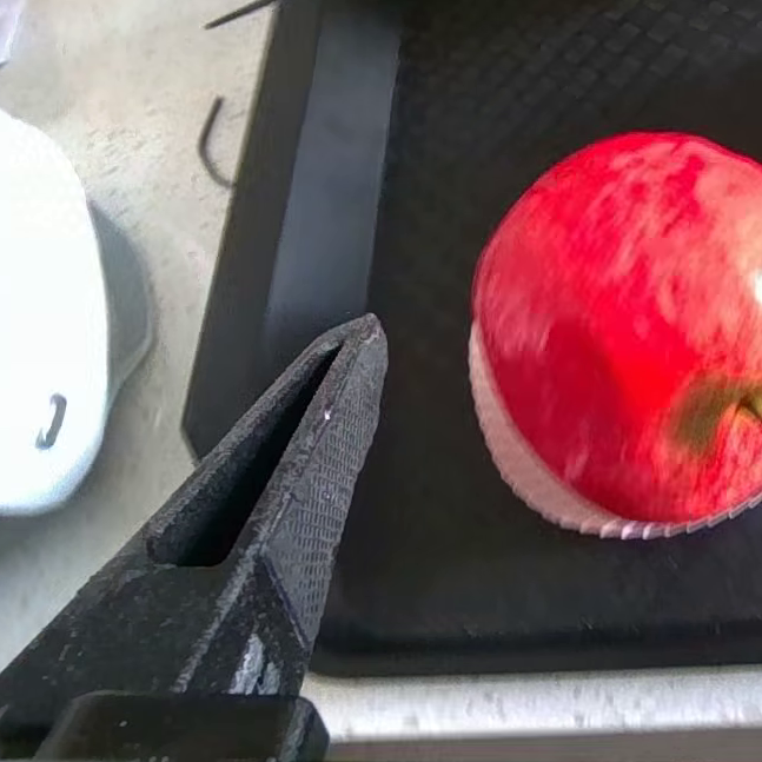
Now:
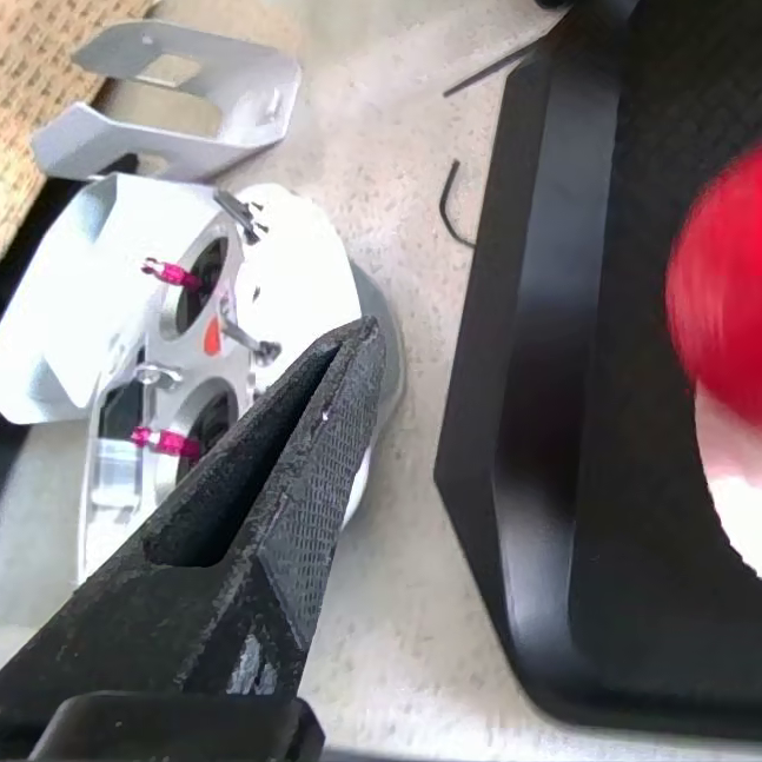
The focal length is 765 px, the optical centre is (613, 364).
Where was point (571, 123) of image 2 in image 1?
[349, 62]
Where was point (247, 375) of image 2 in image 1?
out of view
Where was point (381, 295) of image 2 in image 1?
[126, 240]
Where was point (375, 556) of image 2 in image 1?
[115, 526]
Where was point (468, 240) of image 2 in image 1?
[229, 181]
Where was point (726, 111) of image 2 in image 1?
[510, 58]
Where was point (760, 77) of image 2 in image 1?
[544, 27]
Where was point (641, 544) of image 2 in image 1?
[415, 488]
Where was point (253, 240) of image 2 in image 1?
out of view
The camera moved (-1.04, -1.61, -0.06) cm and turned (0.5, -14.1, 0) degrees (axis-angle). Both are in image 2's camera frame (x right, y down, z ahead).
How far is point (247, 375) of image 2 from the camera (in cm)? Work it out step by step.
Same point in image 1: out of view, so can't triangulate
Depth by eye ≈ 27.3 cm
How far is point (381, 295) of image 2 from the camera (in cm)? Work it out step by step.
Same point in image 1: (126, 240)
Lens distortion: small
Corrected for the turn = (126, 240) rotated by (-0.5, 14.1, 0) degrees = (359, 260)
Parallax in y = 260 − 295 = -35 px
Pixels from centre = 260 − 364 = -104 px
Depth = (focal length × move down − pixels from centre × move ahead) / parallax = (765 × (-1.61) − (-104) × (-0.06)) / (-35) = (-1231.65 − 6.24) / (-35) = -1237.89 / (-35) = 35.4 cm
